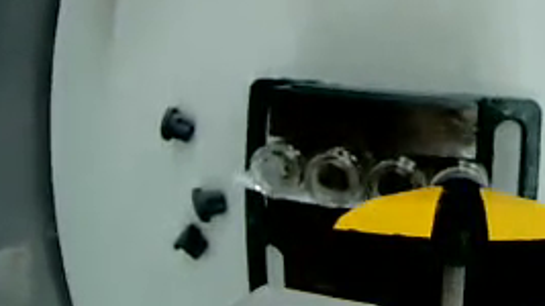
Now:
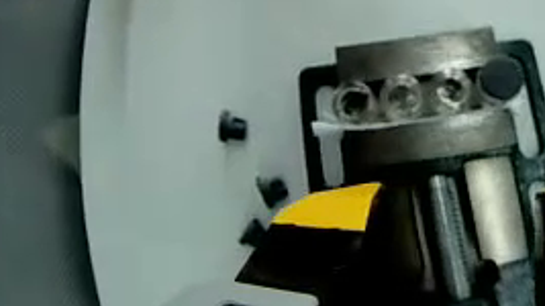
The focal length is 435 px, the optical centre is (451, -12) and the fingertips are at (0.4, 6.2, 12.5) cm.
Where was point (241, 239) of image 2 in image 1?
[175, 244]
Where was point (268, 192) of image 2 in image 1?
[203, 205]
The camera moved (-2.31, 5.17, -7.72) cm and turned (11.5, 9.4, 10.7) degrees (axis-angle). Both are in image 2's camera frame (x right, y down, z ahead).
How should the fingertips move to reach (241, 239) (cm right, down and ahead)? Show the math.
Match in image 1: (175, 244)
Lens distortion: too large to triangulate
Estimated depth: about 18.8 cm
Right of the camera: about -11.4 cm
Down from the camera: about 13.7 cm
Offset = (right, down, depth) - fingertips = (-11.4, 13.7, 18.8) - (0.4, 6.2, 12.5) = (-11.8, 7.5, 6.3) cm
Between the fingers? no
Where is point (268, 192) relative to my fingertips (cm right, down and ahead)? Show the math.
Match in image 1: (203, 205)
Lens distortion: too large to triangulate
Estimated depth: about 20.0 cm
Right of the camera: about -9.8 cm
Down from the camera: about 11.0 cm
Offset = (right, down, depth) - fingertips = (-9.8, 11.0, 20.0) - (0.4, 6.2, 12.5) = (-10.2, 4.8, 7.5) cm
Between the fingers? no
